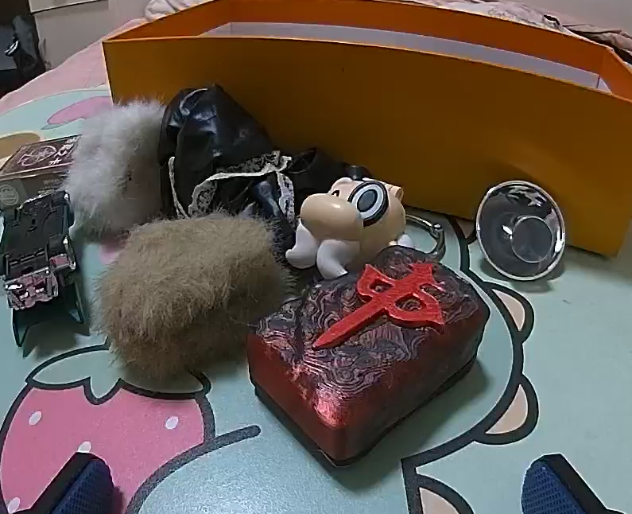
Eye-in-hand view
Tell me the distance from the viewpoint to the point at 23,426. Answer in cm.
11.9 cm
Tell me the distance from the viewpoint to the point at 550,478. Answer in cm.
8.8 cm
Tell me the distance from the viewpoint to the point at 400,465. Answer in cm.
11.3 cm
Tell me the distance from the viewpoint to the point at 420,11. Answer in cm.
25.7 cm
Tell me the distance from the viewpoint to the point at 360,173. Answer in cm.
16.7 cm
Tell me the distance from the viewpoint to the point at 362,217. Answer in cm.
14.3 cm
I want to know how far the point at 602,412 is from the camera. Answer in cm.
12.3 cm
